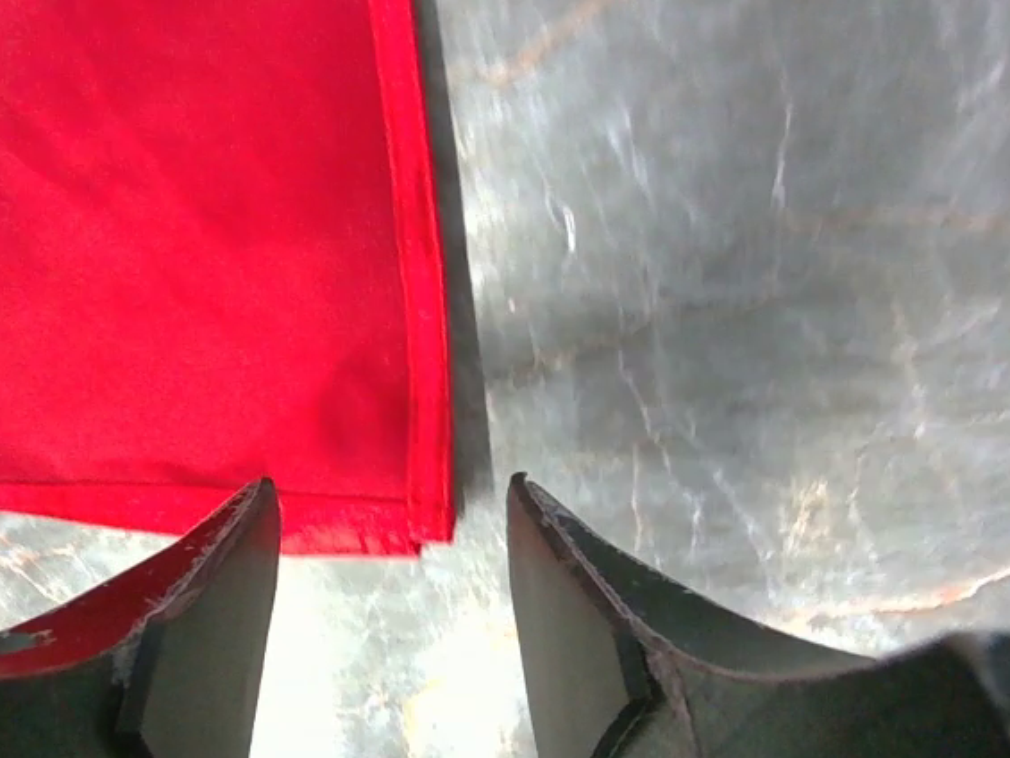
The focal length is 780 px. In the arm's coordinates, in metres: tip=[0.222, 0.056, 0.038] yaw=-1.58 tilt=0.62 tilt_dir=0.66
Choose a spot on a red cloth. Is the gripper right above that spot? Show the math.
Red cloth: at (65, 192)
Where the gripper would land: (447, 434)
Error right in the picture ≈ -0.102 m
Error up in the picture ≈ 0.048 m
Picture right, in the arm's axes = (cos(yaw), sin(yaw)) = (cos(-1.58), sin(-1.58)) = (-0.009, -1.000)
Picture up, in the arm's axes = (-sin(yaw), cos(yaw)) = (1.000, -0.009)
Move = error right * picture right + error up * picture up = -0.102 * (-0.009, -1.000) + 0.048 * (1.000, -0.009) = (0.049, 0.102) m
Target = tip + move = (0.222, 0.056) + (0.049, 0.102) = (0.271, 0.158) m
Distance to move = sqrt(0.049^2 + 0.102^2) = 0.113 m
Lined up (within 0.02 m)? 0.113 >= 0.02, so no
